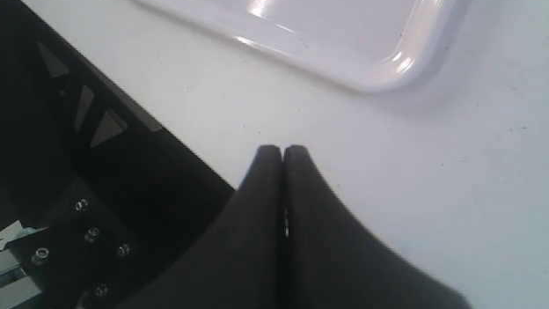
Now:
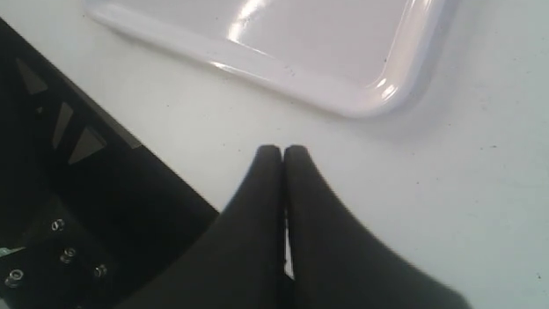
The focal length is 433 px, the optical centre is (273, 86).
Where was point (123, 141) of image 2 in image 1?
[144, 123]
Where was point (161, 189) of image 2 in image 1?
[182, 171]
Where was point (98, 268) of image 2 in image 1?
[121, 247]
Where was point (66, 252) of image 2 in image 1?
[90, 231]
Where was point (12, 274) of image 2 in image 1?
[38, 252]
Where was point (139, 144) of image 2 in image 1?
[160, 127]
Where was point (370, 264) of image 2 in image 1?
on the gripper
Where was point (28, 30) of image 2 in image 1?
[49, 13]
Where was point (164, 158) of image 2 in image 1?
[185, 141]
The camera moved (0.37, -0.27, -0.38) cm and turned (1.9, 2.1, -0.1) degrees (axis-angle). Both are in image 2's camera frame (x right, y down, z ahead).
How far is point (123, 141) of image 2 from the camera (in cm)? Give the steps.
Same point in image 1: (144, 123)
Lens distortion: small
Corrected for the turn = (144, 123) rotated by (-1.9, -2.1, 0.1) degrees = (126, 138)
Shift in x = 126 - 123 = 3 px, too small to triangulate
Depth ≈ 36.9 cm
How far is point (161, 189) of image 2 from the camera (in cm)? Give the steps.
Same point in image 1: (182, 171)
Lens distortion: small
Corrected for the turn = (182, 171) rotated by (-1.9, -2.1, 0.1) degrees = (164, 187)
Shift in x = 164 - 161 = 3 px, too small to triangulate
Depth ≈ 36.3 cm
